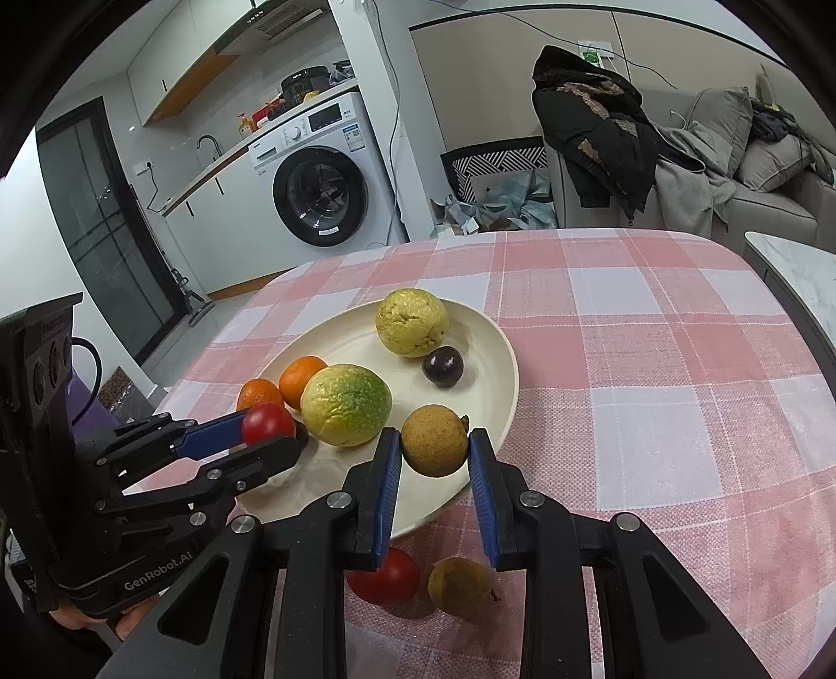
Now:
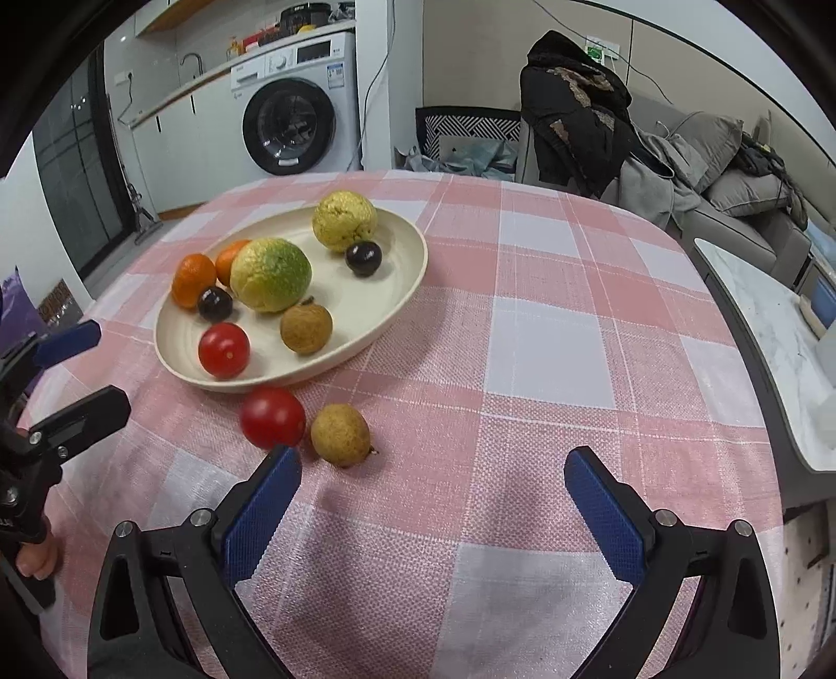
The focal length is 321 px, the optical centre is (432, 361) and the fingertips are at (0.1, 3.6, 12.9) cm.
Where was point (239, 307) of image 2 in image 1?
[319, 442]
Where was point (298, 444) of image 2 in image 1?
[414, 597]
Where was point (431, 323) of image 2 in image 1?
[532, 437]
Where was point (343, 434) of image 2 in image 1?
[464, 593]
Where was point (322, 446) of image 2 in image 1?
[442, 601]
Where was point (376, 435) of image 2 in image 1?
[496, 583]
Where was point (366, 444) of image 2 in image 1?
[488, 596]
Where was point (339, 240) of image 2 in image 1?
[412, 349]
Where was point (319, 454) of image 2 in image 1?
[439, 607]
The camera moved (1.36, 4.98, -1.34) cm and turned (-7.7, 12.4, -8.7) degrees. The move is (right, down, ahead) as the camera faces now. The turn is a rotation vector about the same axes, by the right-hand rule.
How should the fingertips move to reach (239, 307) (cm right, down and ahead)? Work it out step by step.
In image 1: (319, 442)
Lens distortion: too large to triangulate
Estimated depth ≈ 21.3 cm
Right of the camera ≈ -14.9 cm
Down from the camera ≈ -4.1 cm
From the fingertips = (right, down, depth) - fingertips = (-14.9, -4.1, 21.3) - (0.1, 3.6, 12.9) = (-15.0, -7.7, 8.4) cm
Would the fingertips close on that exact spot? no
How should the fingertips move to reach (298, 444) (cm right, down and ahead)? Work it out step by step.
In image 1: (414, 597)
Lens distortion: too large to triangulate
Estimated depth ≈ 14.1 cm
Right of the camera ≈ -6.4 cm
Down from the camera ≈ 4.0 cm
From the fingertips = (right, down, depth) - fingertips = (-6.4, 4.0, 14.1) - (0.1, 3.6, 12.9) = (-6.5, 0.4, 1.2) cm
Would the fingertips close on that exact spot? no
